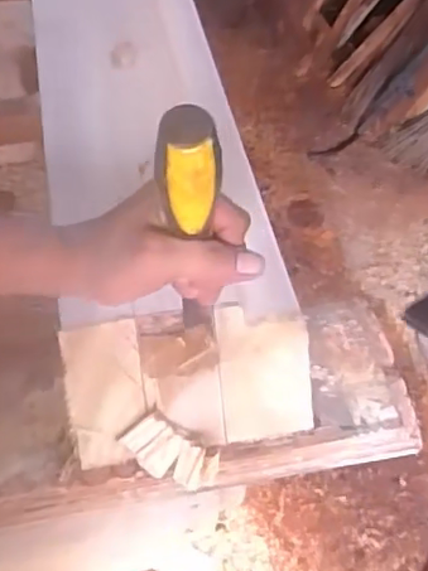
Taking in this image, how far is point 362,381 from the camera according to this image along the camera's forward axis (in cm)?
56.7

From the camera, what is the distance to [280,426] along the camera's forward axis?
52.4 cm

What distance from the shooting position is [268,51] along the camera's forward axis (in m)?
2.095

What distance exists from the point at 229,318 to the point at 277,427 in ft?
0.290

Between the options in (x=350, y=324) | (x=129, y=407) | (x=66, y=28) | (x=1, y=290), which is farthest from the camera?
(x=66, y=28)

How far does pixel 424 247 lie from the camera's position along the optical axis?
5.657ft

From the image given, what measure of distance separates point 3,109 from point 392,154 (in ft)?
4.299

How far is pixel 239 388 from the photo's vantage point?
51.4 centimetres

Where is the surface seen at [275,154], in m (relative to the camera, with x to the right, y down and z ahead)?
(0.163, -0.350, 1.844)

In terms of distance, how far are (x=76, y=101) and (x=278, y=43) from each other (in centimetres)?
148.3

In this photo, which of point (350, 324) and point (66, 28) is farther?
point (66, 28)

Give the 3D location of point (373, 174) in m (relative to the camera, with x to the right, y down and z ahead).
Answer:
(0.428, -0.303, 1.894)

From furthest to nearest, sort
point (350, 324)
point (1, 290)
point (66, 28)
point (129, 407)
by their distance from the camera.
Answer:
1. point (66, 28)
2. point (350, 324)
3. point (129, 407)
4. point (1, 290)

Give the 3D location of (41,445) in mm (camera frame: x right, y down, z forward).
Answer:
(-122, 111, 504)

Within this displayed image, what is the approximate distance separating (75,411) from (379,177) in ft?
5.083

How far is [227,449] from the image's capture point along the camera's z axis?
1.748 feet

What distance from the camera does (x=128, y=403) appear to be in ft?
1.649

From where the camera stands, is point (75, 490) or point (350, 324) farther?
point (350, 324)

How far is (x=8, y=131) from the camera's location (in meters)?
0.777

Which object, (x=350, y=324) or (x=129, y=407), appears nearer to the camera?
(x=129, y=407)

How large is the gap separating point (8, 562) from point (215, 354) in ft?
0.795

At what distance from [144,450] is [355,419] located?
6.33 inches

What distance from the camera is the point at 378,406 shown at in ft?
1.820
